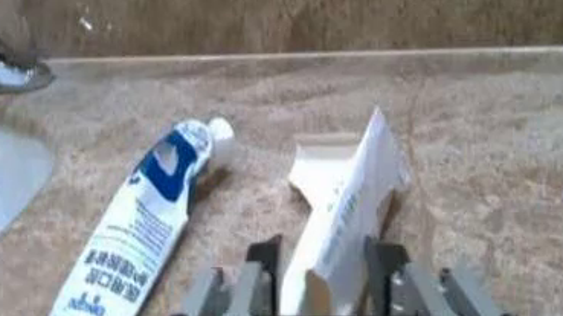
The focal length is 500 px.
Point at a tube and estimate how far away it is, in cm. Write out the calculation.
Location: (136, 235)
Endpoints: (106, 211), (173, 251)
Apparent size = √((173 - 106)² + (251 - 211)²) = 78 px
True size ≈ 4.2 cm
Depth = focal length × true size / apparent size = 500 × 4.2 / 78 = 26.9 cm
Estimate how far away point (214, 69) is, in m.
0.538
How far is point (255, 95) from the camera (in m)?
0.467
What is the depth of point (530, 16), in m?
0.450
